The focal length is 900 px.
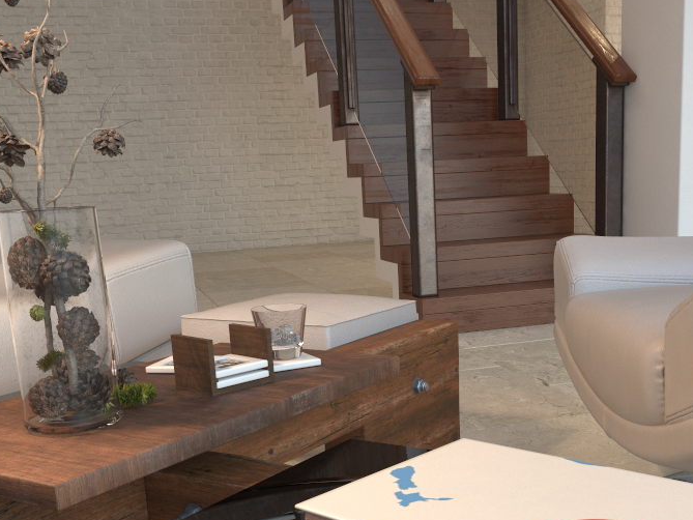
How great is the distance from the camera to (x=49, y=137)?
28.1ft

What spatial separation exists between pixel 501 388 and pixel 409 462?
1.98 metres

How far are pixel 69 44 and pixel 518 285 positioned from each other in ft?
19.3

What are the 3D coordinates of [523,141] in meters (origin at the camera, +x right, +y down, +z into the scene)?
(0.95, -0.63, 4.94)

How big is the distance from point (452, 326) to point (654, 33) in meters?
2.34

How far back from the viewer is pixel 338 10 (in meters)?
4.70

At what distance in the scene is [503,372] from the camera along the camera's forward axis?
10.0 feet

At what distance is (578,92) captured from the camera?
4292mm

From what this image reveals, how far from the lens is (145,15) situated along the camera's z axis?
28.6 feet

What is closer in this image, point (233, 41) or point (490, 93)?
point (490, 93)

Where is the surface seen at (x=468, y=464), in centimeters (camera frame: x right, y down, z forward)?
(12, 20, 88)

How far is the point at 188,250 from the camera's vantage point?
2.65 metres

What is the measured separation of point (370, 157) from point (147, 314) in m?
2.40

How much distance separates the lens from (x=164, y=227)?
29.2ft

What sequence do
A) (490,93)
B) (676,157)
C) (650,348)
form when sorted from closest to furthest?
1. (650,348)
2. (676,157)
3. (490,93)

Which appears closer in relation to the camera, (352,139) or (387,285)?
(352,139)

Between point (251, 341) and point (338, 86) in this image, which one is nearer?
point (251, 341)

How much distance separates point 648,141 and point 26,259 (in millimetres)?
3256

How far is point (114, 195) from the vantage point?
8.76m

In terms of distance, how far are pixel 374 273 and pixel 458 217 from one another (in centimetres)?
201

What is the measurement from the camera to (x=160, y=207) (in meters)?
8.87

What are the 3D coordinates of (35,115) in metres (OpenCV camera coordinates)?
(-2.78, -1.27, 8.53)

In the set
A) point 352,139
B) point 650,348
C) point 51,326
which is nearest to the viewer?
point 51,326
